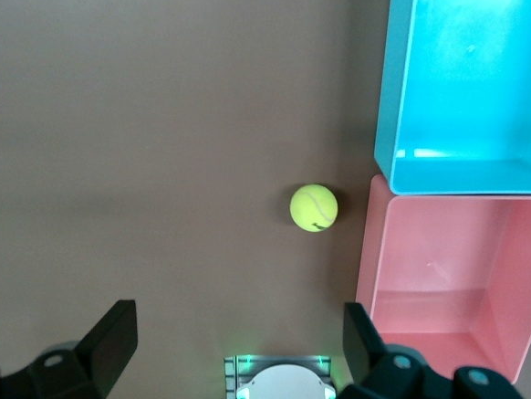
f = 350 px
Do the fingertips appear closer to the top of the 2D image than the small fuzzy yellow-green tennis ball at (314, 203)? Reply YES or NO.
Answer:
NO
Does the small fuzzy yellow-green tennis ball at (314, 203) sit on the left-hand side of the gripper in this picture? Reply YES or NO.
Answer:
NO
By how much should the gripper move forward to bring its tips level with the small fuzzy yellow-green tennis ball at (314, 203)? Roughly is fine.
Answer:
Around 13 in
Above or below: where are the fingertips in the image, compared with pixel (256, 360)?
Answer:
Above
